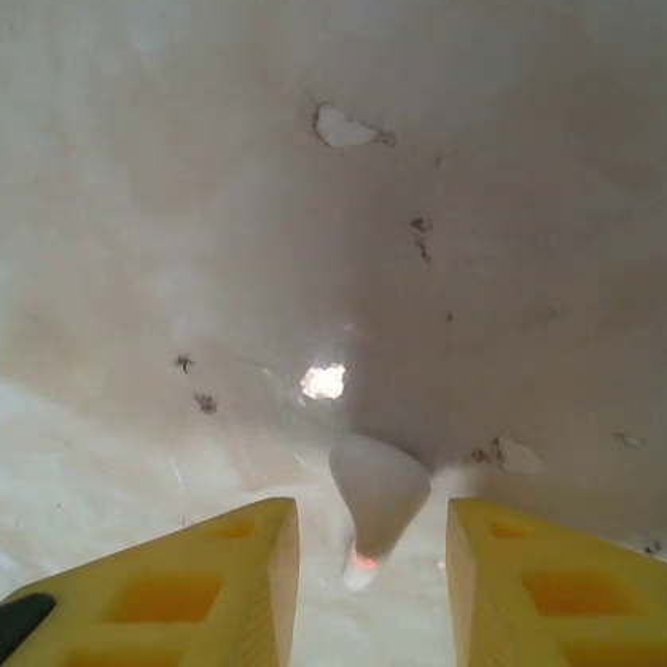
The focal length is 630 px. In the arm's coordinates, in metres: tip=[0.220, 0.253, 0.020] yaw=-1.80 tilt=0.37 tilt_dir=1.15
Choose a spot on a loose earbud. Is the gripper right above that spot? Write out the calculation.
Loose earbud: pixel (379, 486)
Spot straight below the gripper: (386, 503)
Gap right in the picture ≈ -0.002 m
Gap up in the picture ≈ 0.003 m
Picture right, in the arm's axes = (cos(yaw), sin(yaw)) = (cos(-1.80), sin(-1.80)) = (-0.227, -0.974)
Picture up, in the arm's axes = (-sin(yaw), cos(yaw)) = (0.974, -0.227)
Move = gap right * picture right + gap up * picture up = -0.002 * (-0.227, -0.974) + 0.003 * (0.974, -0.227) = (0.003, 0.001) m
Goal = tip + move = (0.220, 0.253) + (0.003, 0.001) = (0.223, 0.254) m
Length of the move = sqrt(0.003^2 + 0.001^2) = 0.003 m
Lined up (within 0.02 m)? 0.003 < 0.02, so yes
